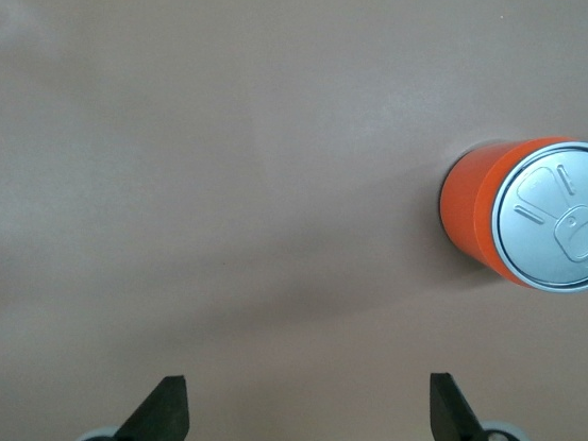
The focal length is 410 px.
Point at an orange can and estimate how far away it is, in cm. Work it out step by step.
Position in the image: (548, 209)
Opposite edges: (523, 285), (560, 136)
Size in pixels = √((560 − 523)² + (285 − 136)²) = 154 px
Real size ≈ 16.5 cm
Depth = focal length × real size ÷ size in pixels = 410 × 16.5 ÷ 154 = 43.9 cm
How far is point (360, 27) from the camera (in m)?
0.599
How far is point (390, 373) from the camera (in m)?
0.689
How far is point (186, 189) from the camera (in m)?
0.645
